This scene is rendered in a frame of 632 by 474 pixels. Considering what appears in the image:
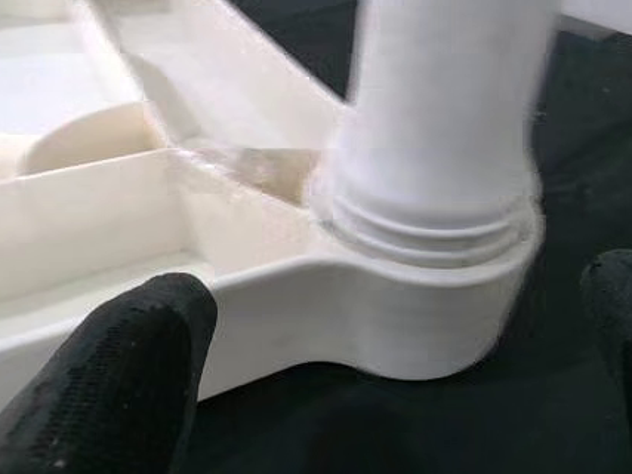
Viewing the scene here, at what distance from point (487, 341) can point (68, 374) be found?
0.332ft

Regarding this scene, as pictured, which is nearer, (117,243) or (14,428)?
(14,428)

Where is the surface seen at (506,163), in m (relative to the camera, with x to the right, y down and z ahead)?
(0.039, -0.015, 0.120)

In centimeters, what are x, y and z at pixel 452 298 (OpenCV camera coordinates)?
(2.9, 1.3, 12.5)

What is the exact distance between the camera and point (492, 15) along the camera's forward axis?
99 mm

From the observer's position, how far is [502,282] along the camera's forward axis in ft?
0.42

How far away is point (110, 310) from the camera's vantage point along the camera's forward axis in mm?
81

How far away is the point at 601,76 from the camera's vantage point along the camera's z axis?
0.30m

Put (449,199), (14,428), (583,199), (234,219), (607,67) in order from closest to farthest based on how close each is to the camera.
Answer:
(14,428), (449,199), (234,219), (583,199), (607,67)

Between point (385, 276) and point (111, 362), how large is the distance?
0.212ft

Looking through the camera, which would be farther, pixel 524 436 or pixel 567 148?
pixel 567 148

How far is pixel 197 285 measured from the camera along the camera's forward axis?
0.10 m

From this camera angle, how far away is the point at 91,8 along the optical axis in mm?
256

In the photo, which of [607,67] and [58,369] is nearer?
[58,369]

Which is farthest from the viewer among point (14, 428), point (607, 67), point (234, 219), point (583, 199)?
point (607, 67)

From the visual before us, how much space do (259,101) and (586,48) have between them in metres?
0.20

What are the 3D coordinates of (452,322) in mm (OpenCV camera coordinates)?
(30, 19, 130)

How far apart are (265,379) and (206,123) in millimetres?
133

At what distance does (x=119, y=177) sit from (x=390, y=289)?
0.08 m

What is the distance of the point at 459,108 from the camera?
11.0 centimetres

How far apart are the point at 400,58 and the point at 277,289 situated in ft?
0.17

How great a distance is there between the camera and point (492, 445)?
0.435 feet

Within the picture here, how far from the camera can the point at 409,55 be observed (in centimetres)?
10.7
